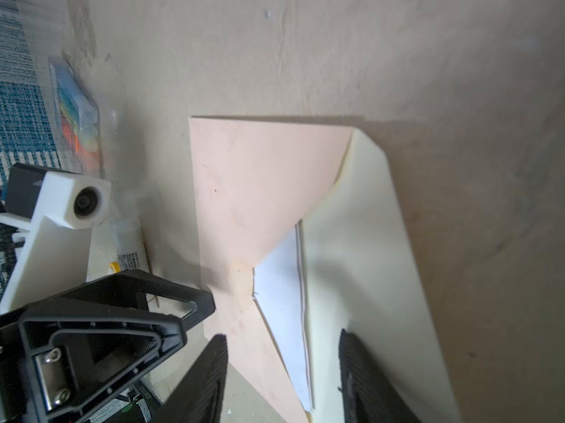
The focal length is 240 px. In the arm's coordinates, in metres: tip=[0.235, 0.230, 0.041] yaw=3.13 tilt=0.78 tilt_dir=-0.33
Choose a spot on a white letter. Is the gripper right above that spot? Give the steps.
White letter: at (280, 291)
Spot straight below the gripper: (318, 318)
Gap right in the image ≈ -0.023 m
Gap up in the image ≈ 0.004 m
Image right, in the arm's axes = (cos(yaw), sin(yaw)) = (cos(3.13), sin(3.13)) = (-1.000, 0.012)
Image up, in the arm's axes = (-sin(yaw), cos(yaw)) = (-0.012, -1.000)
Move = gap right × image right + gap up × image up = -0.023 × (-1.000, 0.012) + 0.004 × (-0.012, -1.000) = (0.023, -0.004) m
Goal = tip + move = (0.235, 0.230) + (0.023, -0.004) = (0.258, 0.226) m
Distance to move = √(0.023² + (-0.004)²) = 0.023 m
Lined up (within 0.02 m)? 0.023 ≥ 0.02, so no
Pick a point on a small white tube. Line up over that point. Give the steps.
Small white tube: at (131, 243)
Spot straight below the gripper: (318, 318)
Gap right in the image ≈ -0.212 m
Gap up in the image ≈ -0.014 m (measured in the arm's xy plane; from this camera angle, the point appears above the landing spot)
Image right, in the arm's axes = (cos(yaw), sin(yaw)) = (cos(3.13), sin(3.13)) = (-1.000, 0.012)
Image up, in the arm's axes = (-sin(yaw), cos(yaw)) = (-0.012, -1.000)
Move = gap right × image right + gap up × image up = -0.212 × (-1.000, 0.012) + (-0.014) × (-0.012, -1.000) = (0.212, 0.011) m
Goal = tip + move = (0.235, 0.230) + (0.212, 0.011) = (0.447, 0.241) m
Distance to move = √(0.212² + 0.011²) = 0.212 m
Already lined up (within 0.02 m)? 0.212 ≥ 0.02, so no
